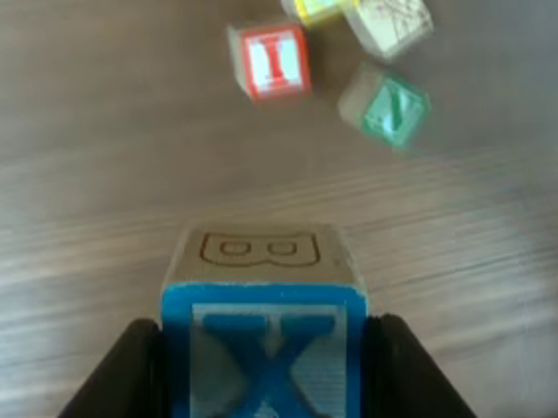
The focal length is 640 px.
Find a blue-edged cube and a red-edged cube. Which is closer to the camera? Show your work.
Blue-edged cube: at (262, 302), depth ≈ 8.5 cm
Red-edged cube: at (268, 46), depth ≈ 29.5 cm
Depths: 8.5 < 29.5
Answer: blue-edged cube
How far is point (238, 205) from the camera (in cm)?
34.7
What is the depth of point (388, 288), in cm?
38.2
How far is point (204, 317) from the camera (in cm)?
8.6
